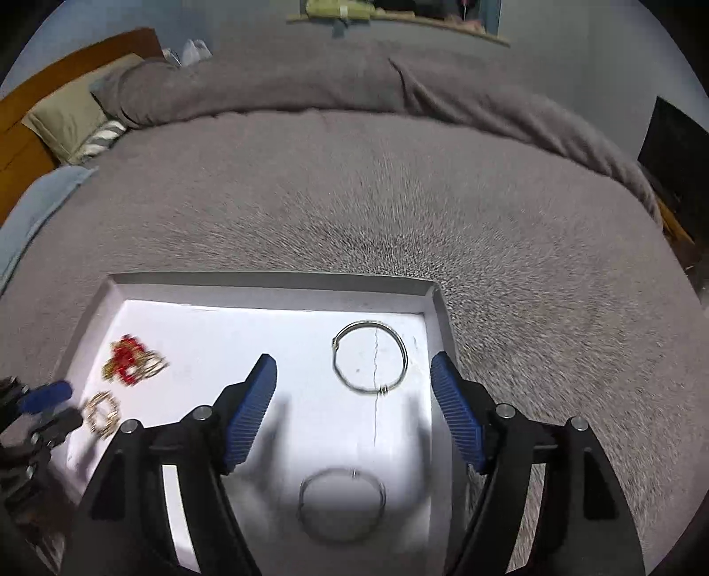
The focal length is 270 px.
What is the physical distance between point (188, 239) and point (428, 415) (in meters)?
0.272

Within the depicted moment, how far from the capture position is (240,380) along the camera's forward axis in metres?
0.160

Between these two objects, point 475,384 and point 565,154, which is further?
point 565,154

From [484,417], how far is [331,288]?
0.400 feet

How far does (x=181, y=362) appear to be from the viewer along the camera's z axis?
0.166m

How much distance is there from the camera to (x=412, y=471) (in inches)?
4.79

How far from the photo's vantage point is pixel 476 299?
0.639 ft

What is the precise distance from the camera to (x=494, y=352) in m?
0.165

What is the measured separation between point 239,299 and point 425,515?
0.184 meters

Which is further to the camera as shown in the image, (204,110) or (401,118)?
(204,110)

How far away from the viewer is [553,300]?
0.192m

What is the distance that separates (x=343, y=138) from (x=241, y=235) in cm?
25.4

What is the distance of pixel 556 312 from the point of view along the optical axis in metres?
0.184

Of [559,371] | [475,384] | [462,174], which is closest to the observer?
[475,384]

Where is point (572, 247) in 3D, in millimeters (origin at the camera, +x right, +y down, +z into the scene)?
(256, -50, 236)

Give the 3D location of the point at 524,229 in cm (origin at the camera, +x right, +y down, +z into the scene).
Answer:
(19.2, -6.8, 25.2)

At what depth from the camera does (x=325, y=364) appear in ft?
0.543
